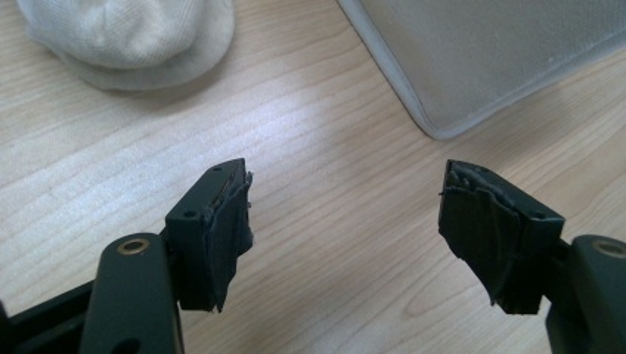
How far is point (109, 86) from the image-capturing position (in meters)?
0.121

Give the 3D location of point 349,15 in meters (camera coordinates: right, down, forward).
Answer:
(0.018, -0.080, 0.157)

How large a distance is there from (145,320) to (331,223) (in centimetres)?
9.4

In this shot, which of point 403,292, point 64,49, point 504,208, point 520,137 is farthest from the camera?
point 520,137

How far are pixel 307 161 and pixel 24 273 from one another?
0.109m

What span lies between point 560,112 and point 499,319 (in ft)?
0.400

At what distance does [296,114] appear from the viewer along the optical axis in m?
0.143

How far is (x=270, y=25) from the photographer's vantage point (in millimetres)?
149

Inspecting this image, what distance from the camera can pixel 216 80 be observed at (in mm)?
137

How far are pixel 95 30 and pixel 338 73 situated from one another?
0.096m

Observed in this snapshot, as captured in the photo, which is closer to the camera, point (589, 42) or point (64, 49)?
point (589, 42)

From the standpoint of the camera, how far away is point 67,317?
6.0 centimetres

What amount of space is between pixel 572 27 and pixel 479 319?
4.78 inches

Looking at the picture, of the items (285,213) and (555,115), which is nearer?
(285,213)

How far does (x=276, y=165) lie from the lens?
136mm

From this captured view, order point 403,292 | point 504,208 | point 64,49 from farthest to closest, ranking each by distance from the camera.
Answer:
point 403,292, point 64,49, point 504,208

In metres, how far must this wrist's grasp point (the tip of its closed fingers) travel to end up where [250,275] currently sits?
0.052

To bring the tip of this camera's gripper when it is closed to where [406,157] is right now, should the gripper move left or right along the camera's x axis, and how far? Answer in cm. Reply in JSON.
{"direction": "right", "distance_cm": 3.5}

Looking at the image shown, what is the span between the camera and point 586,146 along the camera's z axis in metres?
0.182

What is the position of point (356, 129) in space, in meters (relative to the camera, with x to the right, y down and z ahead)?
(0.020, -0.022, 0.149)

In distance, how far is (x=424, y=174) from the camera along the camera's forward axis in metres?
0.153

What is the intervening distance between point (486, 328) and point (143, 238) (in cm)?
14.9

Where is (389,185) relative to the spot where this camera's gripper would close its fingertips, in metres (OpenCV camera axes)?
(0.025, 0.002, 0.035)

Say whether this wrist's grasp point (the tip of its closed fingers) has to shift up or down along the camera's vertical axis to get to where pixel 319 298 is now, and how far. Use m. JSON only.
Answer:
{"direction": "down", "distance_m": 0.047}

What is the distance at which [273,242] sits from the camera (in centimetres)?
13.0

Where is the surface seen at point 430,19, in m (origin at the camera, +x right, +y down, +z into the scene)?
(0.044, -0.059, 0.120)

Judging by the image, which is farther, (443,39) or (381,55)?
(381,55)
